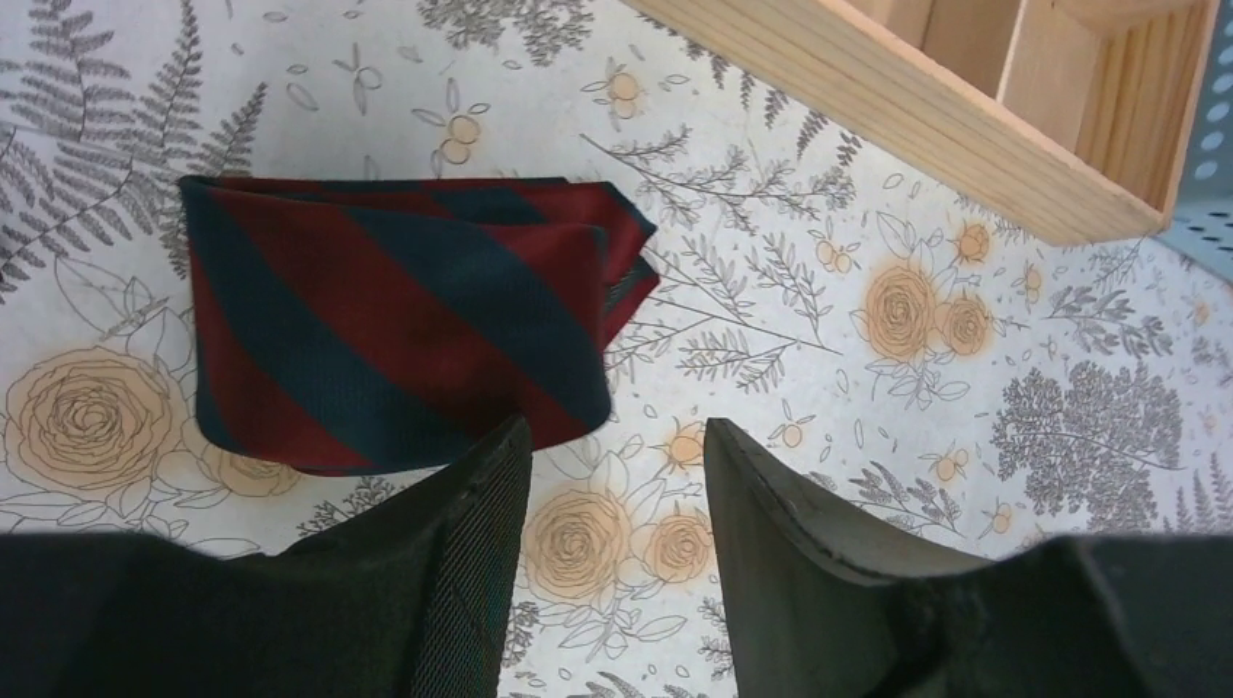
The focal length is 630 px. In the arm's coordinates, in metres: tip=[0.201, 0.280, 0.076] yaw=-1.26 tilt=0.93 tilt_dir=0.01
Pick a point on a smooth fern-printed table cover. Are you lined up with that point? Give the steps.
Smooth fern-printed table cover: pixel (982, 374)
Going straight down, the gripper lands at: (600, 427)
Offset right in the image: about 0.214 m
Offset up in the image: about 0.009 m
Image right, in the arm's axes = (cos(yaw), sin(yaw)) = (cos(-1.26), sin(-1.26)) = (0.306, -0.952)
Image up, in the arm's axes = (-sin(yaw), cos(yaw)) = (0.952, 0.306)
Move = offset right * image right + offset up * image up = 0.214 * (0.306, -0.952) + 0.009 * (0.952, 0.306) = (0.074, -0.201) m
Goal = tip + move = (0.201, 0.280) + (0.074, -0.201) = (0.275, 0.079) m
Distance to move = sqrt(0.074^2 + (-0.201)^2) = 0.214 m
Lined up (within 0.02 m)? 0.214 >= 0.02, so no
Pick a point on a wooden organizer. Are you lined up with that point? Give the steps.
Wooden organizer: pixel (1025, 95)
Going straight down, the gripper lands at: (600, 427)
Offset right in the image: about 0.237 m
Offset up in the image: about 0.143 m
Image right, in the arm's axes = (cos(yaw), sin(yaw)) = (cos(-1.26), sin(-1.26)) = (0.306, -0.952)
Image up, in the arm's axes = (-sin(yaw), cos(yaw)) = (0.952, 0.306)
Move = offset right * image right + offset up * image up = 0.237 * (0.306, -0.952) + 0.143 * (0.952, 0.306) = (0.209, -0.182) m
Goal = tip + move = (0.201, 0.280) + (0.209, -0.182) = (0.410, 0.098) m
Distance to move = sqrt(0.209^2 + (-0.182)^2) = 0.277 m
Lined up (within 0.02 m)? 0.277 >= 0.02, so no
